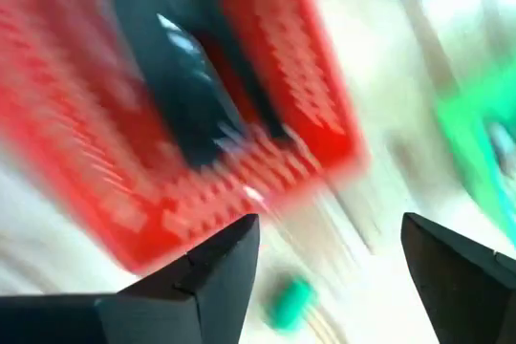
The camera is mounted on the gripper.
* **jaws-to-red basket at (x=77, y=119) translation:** left by 12 centimeters, up by 3 centimeters and forward by 5 centimeters
